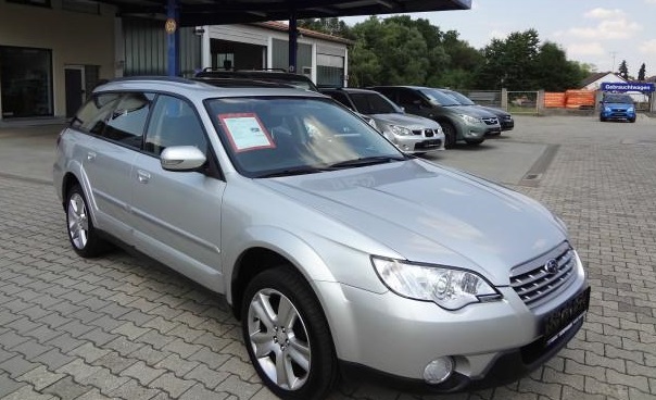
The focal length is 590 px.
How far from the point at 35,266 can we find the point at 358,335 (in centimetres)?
367

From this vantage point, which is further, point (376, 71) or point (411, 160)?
point (376, 71)

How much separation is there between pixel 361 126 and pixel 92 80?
18.9 meters

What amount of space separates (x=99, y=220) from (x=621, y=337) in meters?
4.00

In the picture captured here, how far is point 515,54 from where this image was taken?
77250 mm

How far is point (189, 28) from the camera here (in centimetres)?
2422

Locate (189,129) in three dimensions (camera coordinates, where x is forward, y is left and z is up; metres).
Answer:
(3.84, 0.90, 0.46)

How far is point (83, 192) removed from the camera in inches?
199

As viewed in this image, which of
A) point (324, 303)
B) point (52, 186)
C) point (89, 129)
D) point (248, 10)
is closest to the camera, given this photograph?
point (324, 303)

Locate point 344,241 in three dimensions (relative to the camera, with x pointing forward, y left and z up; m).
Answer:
(2.68, -0.08, -0.19)

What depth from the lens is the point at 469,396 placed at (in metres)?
3.09

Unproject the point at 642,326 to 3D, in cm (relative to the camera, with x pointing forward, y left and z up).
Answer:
(407, -218, -88)

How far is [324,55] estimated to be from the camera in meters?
32.4

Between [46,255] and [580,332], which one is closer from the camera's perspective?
[580,332]

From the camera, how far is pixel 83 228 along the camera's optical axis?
5.25m

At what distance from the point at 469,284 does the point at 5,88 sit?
19.2 meters

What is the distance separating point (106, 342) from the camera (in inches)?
144

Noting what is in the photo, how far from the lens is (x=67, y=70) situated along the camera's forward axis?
20.1 metres

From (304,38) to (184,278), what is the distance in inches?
1104

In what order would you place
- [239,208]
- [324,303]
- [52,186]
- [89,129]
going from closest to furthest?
[324,303] < [239,208] < [89,129] < [52,186]

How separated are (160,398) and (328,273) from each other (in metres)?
1.18

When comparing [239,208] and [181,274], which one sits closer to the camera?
[239,208]

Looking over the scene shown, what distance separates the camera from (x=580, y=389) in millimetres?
3193
